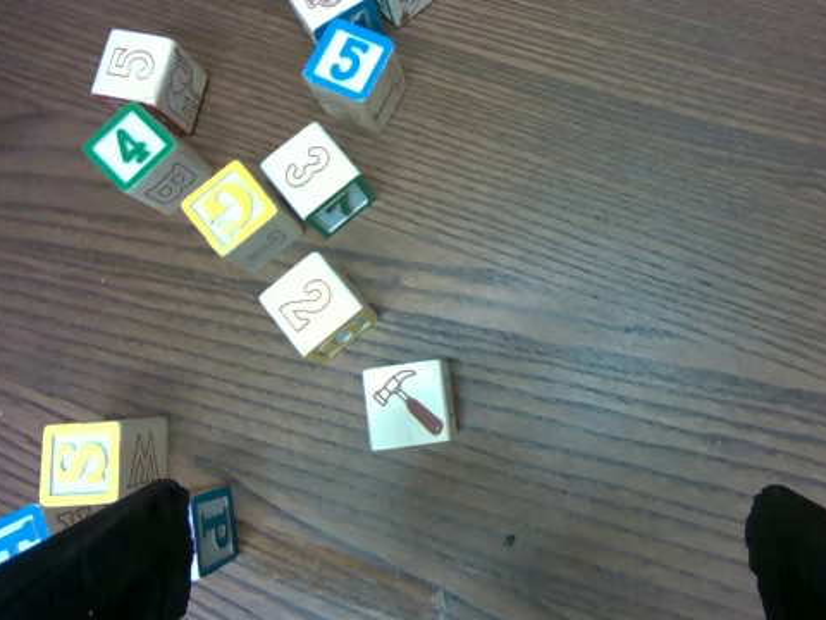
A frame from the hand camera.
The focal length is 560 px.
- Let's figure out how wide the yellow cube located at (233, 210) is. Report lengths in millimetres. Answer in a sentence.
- The breadth of the yellow cube located at (233, 210) is about 40 millimeters.
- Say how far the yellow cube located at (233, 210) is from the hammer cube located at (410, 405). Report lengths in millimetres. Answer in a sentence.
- The vector from the yellow cube located at (233, 210) to the hammer cube located at (410, 405) has a length of 105 millimeters.
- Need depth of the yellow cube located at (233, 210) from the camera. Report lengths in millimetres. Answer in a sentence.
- In this image, the depth of the yellow cube located at (233, 210) is roughly 222 millimeters.
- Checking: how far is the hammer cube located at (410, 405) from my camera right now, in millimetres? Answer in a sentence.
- Relative to the camera, the hammer cube located at (410, 405) sits at a depth of 207 millimeters.
